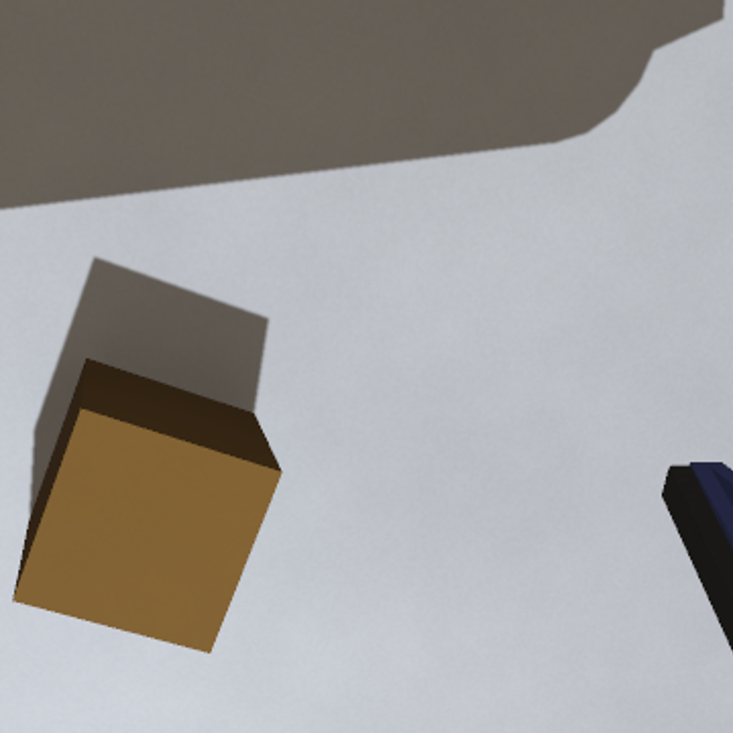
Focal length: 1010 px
The image puts the block at a depth of 13.6 cm.
Distance from the fingertips to the surface at (534, 157): 8.5 cm.
The off-center distance of the block from the gripper centerline is 1.9 cm to the left.
